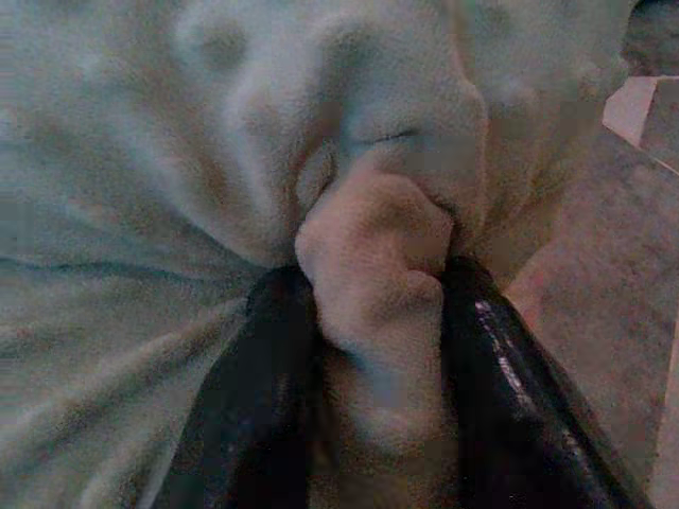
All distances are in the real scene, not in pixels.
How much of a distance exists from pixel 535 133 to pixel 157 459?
9.6 cm

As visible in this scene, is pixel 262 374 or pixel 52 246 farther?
pixel 52 246

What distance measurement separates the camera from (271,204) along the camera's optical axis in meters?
0.080

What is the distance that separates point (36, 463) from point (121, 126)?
0.208ft

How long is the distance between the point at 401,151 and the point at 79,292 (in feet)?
0.240

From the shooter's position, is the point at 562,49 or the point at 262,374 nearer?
the point at 262,374

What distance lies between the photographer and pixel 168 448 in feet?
0.273

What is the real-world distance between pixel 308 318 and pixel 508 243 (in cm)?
6.1

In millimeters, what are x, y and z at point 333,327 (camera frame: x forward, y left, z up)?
(68, 1, -12)

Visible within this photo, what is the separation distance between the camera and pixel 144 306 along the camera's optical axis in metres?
0.094

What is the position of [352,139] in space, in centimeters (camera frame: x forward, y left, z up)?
(7.6, -0.2, 2.0)

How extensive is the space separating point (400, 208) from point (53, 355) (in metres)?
0.076

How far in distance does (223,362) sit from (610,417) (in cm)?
43.6

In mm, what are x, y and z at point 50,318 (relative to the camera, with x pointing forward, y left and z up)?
(90, 61, -14)

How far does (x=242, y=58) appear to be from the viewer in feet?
0.243

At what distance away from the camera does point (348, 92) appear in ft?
0.236

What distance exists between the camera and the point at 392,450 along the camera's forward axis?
0.068 meters

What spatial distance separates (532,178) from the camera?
0.307ft

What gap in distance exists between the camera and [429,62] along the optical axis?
2.75 inches

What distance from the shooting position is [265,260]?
0.286 ft
